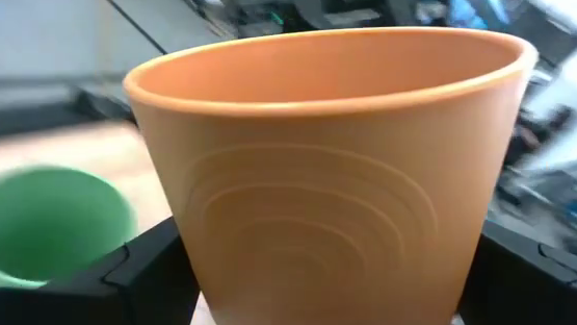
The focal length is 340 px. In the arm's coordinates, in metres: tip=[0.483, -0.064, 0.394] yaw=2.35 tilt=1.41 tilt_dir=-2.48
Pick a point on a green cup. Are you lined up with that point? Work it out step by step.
Green cup: at (46, 219)
Spot straight below the gripper: (321, 219)
Gap right in the image ≈ -0.101 m
Gap up in the image ≈ 0.093 m
Image right, in the arm's axes = (cos(yaw), sin(yaw)) = (cos(2.35), sin(2.35)) = (-0.703, 0.711)
Image up, in the arm's axes = (-sin(yaw), cos(yaw)) = (-0.711, -0.703)
Move = gap right × image right + gap up × image up = -0.101 × (-0.703, 0.711) + 0.093 × (-0.711, -0.703) = (0.005, -0.137) m
Goal = tip + move = (0.483, -0.064) + (0.005, -0.137) = (0.488, -0.201) m
Distance to move = √(0.005² + (-0.137)²) = 0.137 m
Lined up (within 0.02 m)? 0.137 ≥ 0.02, so no
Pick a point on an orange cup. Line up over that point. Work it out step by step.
Orange cup: at (325, 134)
Spot straight below the gripper: (321, 219)
Gap right in the image ≈ -0.034 m
Gap up in the image ≈ -0.041 m (as if seen from straight overhead; perspective puts the point's pixel above the landing spot)
Image right, in the arm's axes = (cos(yaw), sin(yaw)) = (cos(2.35), sin(2.35)) = (-0.703, 0.711)
Image up, in the arm's axes = (-sin(yaw), cos(yaw)) = (-0.711, -0.703)
Move = gap right × image right + gap up × image up = -0.034 × (-0.703, 0.711) + (-0.041) × (-0.711, -0.703) = (0.053, 0.005) m
Goal = tip + move = (0.483, -0.064) + (0.053, 0.005) = (0.536, -0.059) m
Distance to move = √(0.053² + 0.005²) = 0.053 m
Lined up before the move (within 0.02 m)? 0.053 ≥ 0.02, so no
